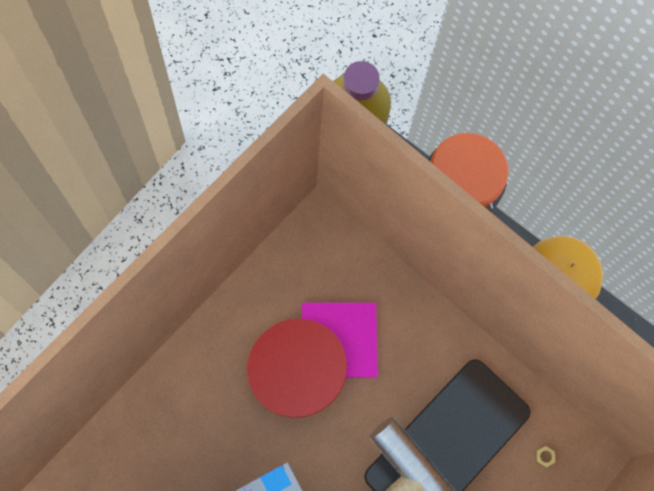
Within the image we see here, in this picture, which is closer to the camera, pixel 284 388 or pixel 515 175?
pixel 284 388

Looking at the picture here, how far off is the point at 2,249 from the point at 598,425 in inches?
32.27

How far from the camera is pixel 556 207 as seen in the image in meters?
1.373

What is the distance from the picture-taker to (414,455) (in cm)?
79.4

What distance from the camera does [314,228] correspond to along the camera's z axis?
91.6 cm

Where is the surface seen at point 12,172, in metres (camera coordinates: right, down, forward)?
(-0.386, -0.090, 1.174)

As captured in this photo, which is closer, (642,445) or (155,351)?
(642,445)

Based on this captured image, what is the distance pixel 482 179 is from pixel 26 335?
93.3cm

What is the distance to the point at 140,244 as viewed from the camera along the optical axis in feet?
5.072

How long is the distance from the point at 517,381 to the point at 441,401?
0.075m

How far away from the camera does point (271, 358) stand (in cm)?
86.9

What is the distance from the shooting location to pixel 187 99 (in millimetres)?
1622

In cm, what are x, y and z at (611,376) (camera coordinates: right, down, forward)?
(22.2, 10.2, 74.8)

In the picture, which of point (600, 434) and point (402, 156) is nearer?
point (402, 156)

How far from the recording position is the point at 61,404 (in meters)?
0.751

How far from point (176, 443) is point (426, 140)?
77.9 centimetres

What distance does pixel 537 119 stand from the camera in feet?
3.984
